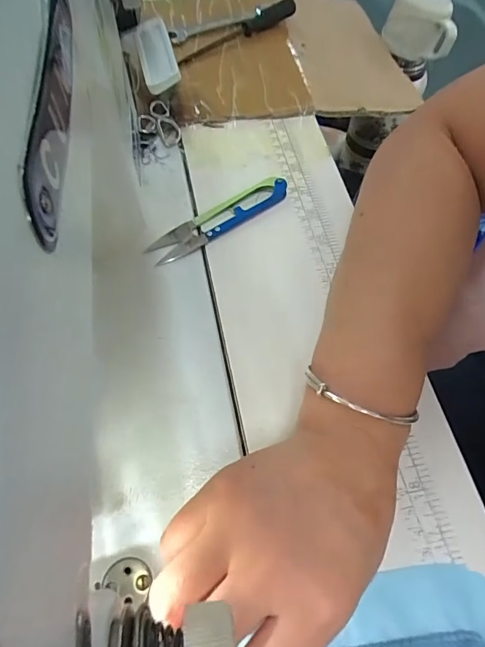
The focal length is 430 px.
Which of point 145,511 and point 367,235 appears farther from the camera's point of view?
point 367,235

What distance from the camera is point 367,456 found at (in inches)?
8.12

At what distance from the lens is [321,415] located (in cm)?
21.9

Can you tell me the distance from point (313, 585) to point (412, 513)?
9.8 centimetres

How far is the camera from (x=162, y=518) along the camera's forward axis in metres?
0.233

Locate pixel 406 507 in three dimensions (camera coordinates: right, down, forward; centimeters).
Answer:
(9.0, 10.1, 23.6)

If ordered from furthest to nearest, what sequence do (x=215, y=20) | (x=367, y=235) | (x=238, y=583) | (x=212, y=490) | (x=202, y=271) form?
(x=215, y=20)
(x=202, y=271)
(x=367, y=235)
(x=212, y=490)
(x=238, y=583)

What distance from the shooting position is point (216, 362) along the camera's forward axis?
0.909 feet

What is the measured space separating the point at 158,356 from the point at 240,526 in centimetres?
13.2

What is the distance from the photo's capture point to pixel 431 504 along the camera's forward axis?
238 millimetres

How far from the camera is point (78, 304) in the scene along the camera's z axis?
0.972 feet

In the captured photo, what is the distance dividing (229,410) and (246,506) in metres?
0.087

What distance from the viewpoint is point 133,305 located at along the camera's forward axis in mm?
297

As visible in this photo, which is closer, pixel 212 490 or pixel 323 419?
pixel 212 490

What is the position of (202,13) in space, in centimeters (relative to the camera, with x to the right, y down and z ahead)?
(-4.0, -30.9, 42.9)

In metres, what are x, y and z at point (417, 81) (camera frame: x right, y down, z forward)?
(0.211, -0.291, 0.517)

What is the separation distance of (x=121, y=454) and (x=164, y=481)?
0.031 metres

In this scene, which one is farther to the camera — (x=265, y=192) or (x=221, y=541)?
(x=265, y=192)

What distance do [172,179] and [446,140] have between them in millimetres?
203

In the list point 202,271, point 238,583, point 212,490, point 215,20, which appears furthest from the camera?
point 215,20

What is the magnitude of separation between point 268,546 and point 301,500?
2.4 centimetres

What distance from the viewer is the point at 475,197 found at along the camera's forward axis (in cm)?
25.6

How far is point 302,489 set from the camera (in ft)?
0.620
